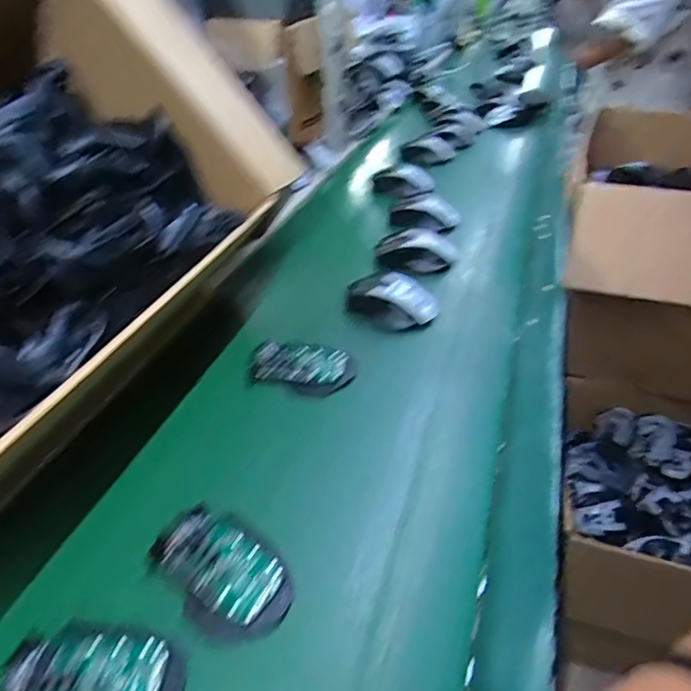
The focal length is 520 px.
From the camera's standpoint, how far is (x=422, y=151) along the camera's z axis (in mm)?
1091

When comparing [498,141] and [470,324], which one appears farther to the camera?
[498,141]

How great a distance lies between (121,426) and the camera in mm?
748

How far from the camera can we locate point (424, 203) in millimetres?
817

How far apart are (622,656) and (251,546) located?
777 millimetres

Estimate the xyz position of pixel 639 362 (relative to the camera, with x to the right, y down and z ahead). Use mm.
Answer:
(561, 31, 989)

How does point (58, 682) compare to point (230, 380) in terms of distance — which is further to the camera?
point (230, 380)

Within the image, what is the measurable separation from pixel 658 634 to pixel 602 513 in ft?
0.618

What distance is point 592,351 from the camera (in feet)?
3.307

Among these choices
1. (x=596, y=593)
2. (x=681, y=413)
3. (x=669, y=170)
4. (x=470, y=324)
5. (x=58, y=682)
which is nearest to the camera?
(x=58, y=682)

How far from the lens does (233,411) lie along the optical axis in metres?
0.560

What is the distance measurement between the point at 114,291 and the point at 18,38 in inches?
15.95

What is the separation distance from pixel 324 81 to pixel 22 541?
95.7 centimetres

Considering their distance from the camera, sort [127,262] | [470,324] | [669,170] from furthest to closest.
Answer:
1. [669,170]
2. [470,324]
3. [127,262]

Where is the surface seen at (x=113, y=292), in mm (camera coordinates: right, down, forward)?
(-247, -57, 556)

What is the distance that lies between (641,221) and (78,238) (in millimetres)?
865

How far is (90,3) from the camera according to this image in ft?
1.873

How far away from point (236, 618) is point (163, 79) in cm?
56.7

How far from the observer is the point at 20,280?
512 millimetres

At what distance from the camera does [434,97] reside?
1.399 meters

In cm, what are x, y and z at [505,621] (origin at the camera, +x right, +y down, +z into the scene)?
(11.3, 19.5, 37.3)

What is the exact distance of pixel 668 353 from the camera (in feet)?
3.122

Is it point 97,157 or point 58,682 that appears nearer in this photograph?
point 58,682
